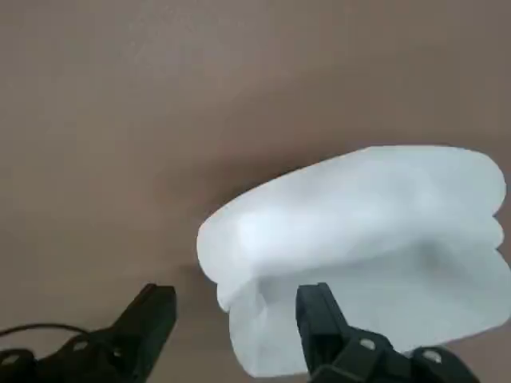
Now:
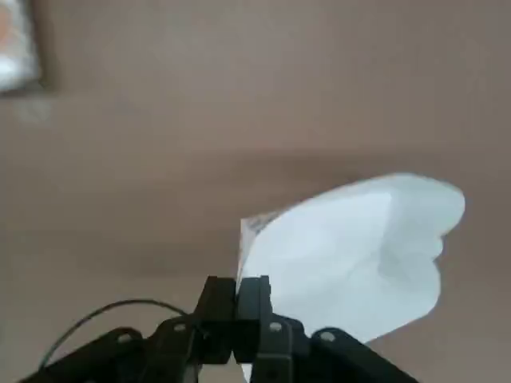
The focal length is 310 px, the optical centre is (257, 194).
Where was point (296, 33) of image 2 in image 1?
out of view
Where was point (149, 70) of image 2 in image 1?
out of view
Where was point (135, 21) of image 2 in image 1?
out of view
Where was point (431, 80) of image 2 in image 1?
out of view
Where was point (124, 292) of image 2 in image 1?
out of view
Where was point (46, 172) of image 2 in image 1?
out of view
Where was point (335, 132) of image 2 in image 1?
out of view
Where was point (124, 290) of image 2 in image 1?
out of view
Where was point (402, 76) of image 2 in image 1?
out of view
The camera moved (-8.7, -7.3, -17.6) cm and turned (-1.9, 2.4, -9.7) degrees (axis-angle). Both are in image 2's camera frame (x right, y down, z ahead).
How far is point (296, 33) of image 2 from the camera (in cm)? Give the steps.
Match in image 1: out of view, so can't triangulate
Depth ≈ 28.6 cm
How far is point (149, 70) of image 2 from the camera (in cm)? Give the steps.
Match in image 1: out of view, so can't triangulate
Depth ≈ 30.2 cm
